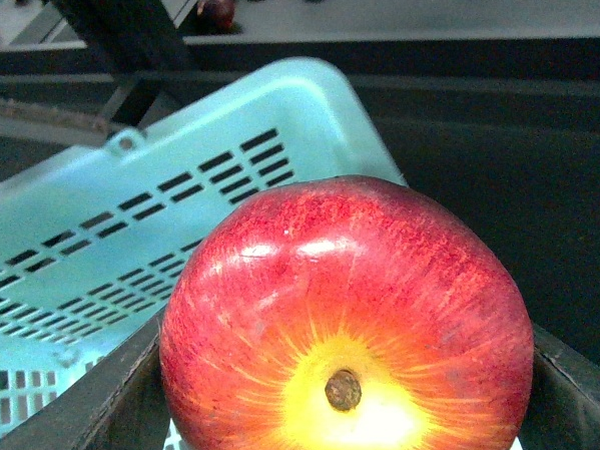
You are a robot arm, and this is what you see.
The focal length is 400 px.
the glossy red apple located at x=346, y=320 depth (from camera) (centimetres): 6.3
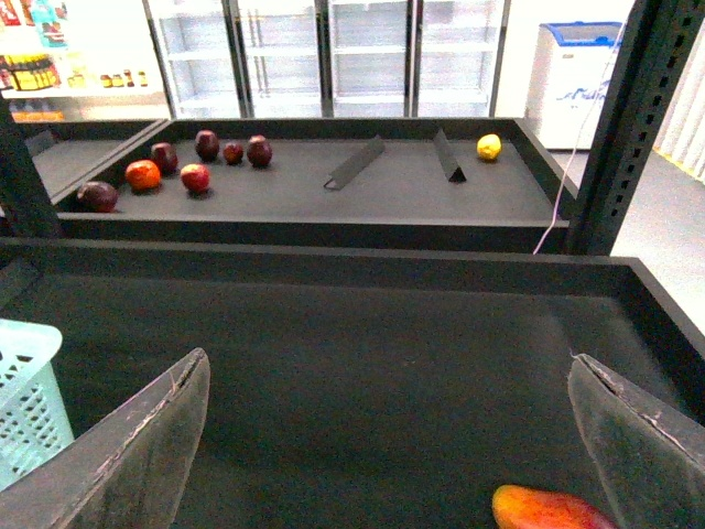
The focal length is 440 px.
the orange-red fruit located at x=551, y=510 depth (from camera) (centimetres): 43.2
